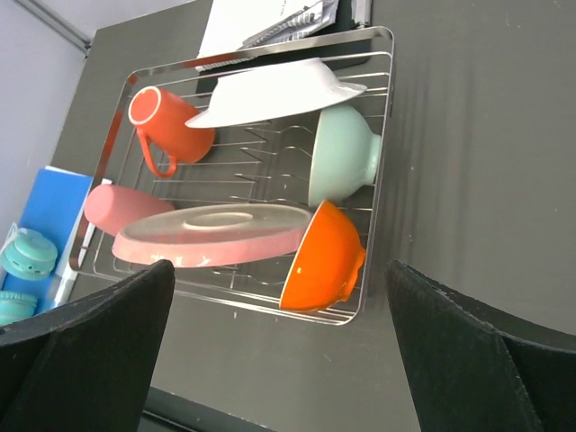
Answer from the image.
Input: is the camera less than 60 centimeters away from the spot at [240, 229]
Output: yes
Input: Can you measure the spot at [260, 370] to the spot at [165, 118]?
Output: 34.5 centimeters
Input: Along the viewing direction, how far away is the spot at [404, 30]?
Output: Depth: 48.0 centimeters.
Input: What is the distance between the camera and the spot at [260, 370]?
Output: The depth is 43.3 centimeters.
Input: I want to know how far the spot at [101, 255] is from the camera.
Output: About 61.2 centimeters.
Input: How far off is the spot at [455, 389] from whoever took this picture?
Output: Roughly 8.8 centimeters.
